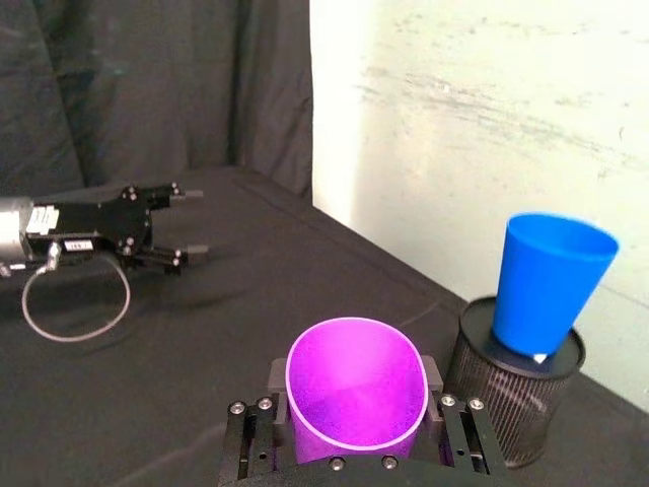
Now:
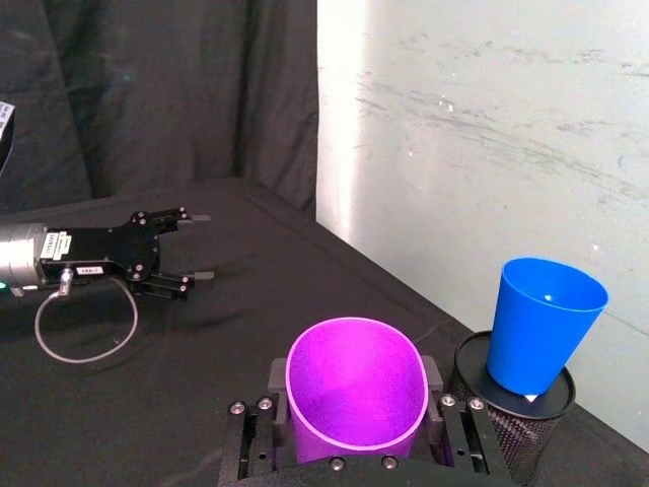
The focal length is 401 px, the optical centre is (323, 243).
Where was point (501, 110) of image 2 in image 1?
[498, 87]
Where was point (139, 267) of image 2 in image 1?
[130, 241]
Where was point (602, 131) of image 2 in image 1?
[602, 103]
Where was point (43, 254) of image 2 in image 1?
[29, 228]
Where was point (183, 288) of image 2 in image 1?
[176, 262]
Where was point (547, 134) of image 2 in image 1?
[545, 109]
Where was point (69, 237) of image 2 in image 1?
[56, 212]
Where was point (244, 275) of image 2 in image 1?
[241, 257]
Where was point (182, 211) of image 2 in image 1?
[174, 187]
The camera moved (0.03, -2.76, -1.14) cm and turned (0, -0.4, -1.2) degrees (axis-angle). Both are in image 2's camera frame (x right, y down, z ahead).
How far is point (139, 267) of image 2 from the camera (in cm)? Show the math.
In image 1: (130, 241)
Lens distortion: small
With the camera's turn undone = (130, 241) rotated by (0, 0.4, 1.2) degrees = (134, 237)
Disparity in y = 237 − 267 = -30 px
Pixels from centre = 237 − 243 = -6 px
Depth = (focal length × move down − pixels from centre × move ahead) / disparity = (401 × (-2.76) − (-6) × (-1.14)) / (-30) = (-1106.76 − 6.84) / (-30) = -1113.6 / (-30) = 37.1 cm
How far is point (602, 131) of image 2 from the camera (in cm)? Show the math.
In image 1: (602, 103)
Lens distortion: small
With the camera's turn undone = (602, 103) rotated by (0, 0.4, 1.2) degrees = (609, 108)
Disparity in y = 108 − 131 = -23 px
Pixels from centre = 108 − 243 = -135 px
Depth = (focal length × move down − pixels from centre × move ahead) / disparity = (401 × (-2.76) − (-135) × (-1.14)) / (-23) = (-1106.76 − 153.9) / (-23) = -1260.66 / (-23) = 54.8 cm
